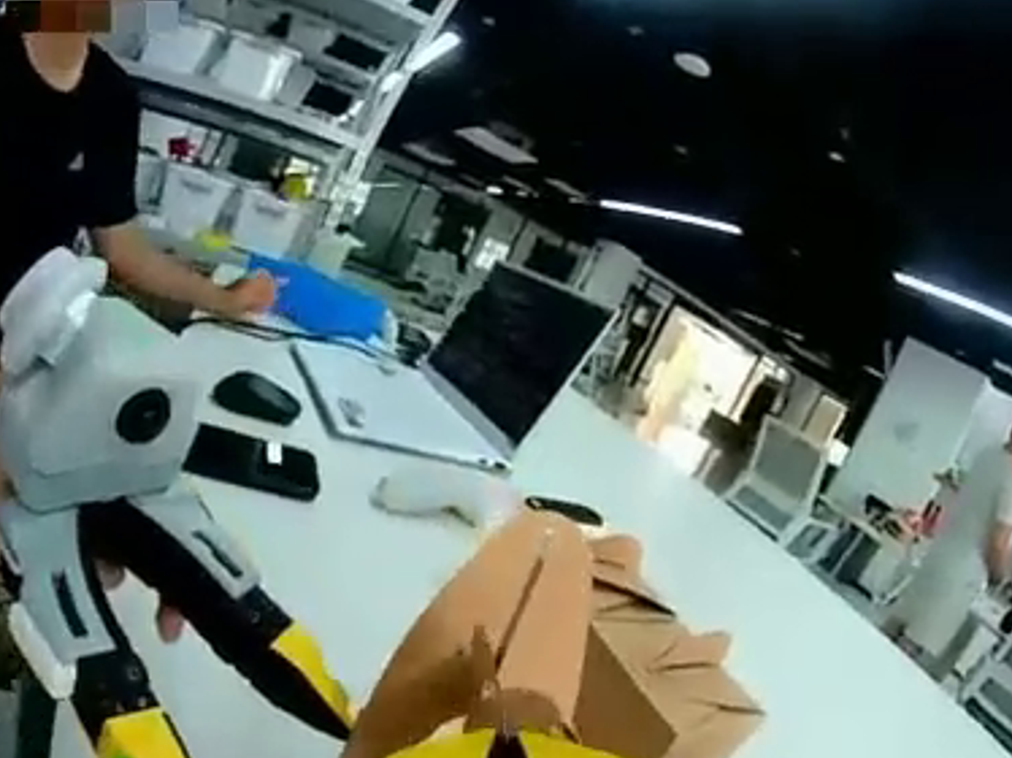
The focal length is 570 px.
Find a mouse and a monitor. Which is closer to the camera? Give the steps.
Mouse: at (244, 393), depth ≈ 55.6 cm
Monitor: at (523, 334), depth ≈ 82.3 cm
Depths: 55.6 < 82.3
Closer to the camera: mouse
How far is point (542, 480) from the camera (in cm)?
80.6
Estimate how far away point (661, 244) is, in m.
5.129
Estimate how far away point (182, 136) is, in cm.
276.8
